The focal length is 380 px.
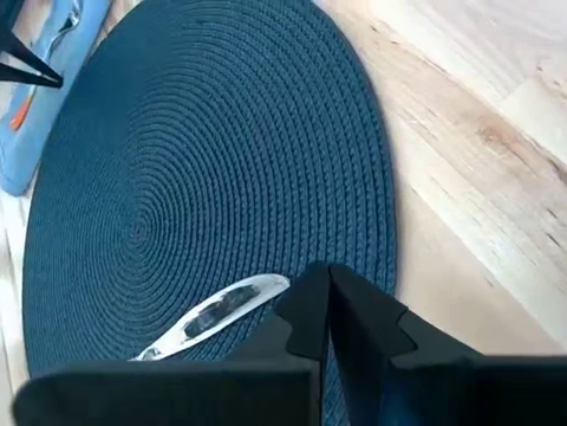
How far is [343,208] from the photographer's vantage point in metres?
0.176

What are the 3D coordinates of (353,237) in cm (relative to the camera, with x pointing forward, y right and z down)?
(17.1, 3.2, 1.1)

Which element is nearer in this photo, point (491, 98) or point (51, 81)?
point (491, 98)

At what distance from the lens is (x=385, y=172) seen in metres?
0.166

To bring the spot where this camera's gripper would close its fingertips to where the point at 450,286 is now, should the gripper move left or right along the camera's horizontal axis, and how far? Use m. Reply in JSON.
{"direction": "right", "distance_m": 0.051}

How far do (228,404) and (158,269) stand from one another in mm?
230

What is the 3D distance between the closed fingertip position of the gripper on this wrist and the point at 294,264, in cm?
7.9

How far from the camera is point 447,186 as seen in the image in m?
0.151

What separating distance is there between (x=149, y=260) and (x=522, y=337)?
0.709 feet

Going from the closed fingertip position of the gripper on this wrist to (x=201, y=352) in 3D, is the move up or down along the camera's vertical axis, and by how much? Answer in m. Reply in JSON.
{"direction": "down", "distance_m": 0.058}

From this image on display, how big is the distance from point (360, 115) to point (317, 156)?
2.9 cm

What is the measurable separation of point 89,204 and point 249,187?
178 millimetres

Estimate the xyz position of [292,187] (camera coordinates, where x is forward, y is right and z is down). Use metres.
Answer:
(0.196, 0.005, -0.013)

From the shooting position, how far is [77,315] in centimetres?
30.7

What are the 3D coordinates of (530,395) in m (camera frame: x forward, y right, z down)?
(0.035, 0.023, 0.017)

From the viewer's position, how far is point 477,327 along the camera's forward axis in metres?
0.138

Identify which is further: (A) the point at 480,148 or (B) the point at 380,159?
(B) the point at 380,159

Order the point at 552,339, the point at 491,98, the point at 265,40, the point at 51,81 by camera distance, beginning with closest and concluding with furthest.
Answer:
the point at 552,339 → the point at 491,98 → the point at 265,40 → the point at 51,81

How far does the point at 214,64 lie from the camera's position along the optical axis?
0.246 meters

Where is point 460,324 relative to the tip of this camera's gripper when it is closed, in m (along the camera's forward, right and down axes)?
(0.032, 0.053, 0.023)

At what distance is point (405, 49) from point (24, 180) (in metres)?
0.408

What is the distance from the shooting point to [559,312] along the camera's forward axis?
123 mm

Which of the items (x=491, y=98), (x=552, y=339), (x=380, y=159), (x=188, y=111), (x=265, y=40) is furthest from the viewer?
(x=188, y=111)

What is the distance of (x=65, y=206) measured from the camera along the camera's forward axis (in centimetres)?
34.7

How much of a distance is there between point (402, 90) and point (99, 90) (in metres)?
0.276

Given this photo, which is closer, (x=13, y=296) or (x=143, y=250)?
(x=143, y=250)

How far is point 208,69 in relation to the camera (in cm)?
24.9
